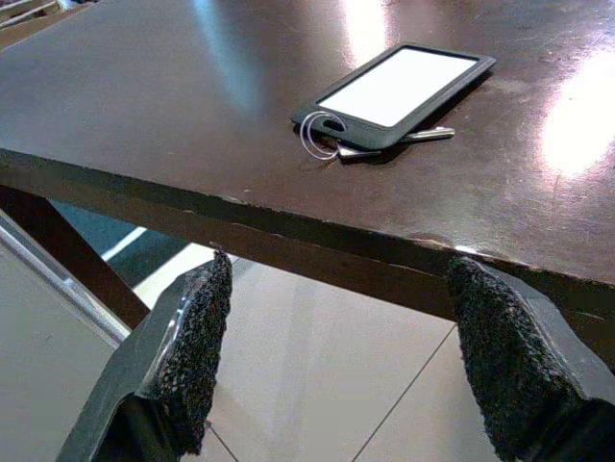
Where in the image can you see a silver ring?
[317, 134]

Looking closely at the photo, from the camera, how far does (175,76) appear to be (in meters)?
0.310

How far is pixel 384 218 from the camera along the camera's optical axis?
0.491 ft

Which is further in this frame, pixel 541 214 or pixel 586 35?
pixel 586 35

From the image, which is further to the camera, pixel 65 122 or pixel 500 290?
pixel 65 122

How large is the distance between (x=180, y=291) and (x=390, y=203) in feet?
0.313

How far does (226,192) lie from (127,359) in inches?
4.63

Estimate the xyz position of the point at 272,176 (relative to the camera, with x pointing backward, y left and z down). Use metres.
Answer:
(-0.184, 0.015, -0.024)

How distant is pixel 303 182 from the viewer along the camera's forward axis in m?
0.176

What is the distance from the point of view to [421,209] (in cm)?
15.0

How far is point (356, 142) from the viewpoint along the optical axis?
180 mm

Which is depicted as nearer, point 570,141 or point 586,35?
point 570,141

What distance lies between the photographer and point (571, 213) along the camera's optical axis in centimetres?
13.5

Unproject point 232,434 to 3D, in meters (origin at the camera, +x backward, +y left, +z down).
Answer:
(-0.771, 0.145, 0.413)

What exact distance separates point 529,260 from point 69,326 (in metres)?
0.609

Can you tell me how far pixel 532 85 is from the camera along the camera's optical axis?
203mm

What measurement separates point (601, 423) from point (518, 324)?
0.020 m

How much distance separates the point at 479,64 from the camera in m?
0.215
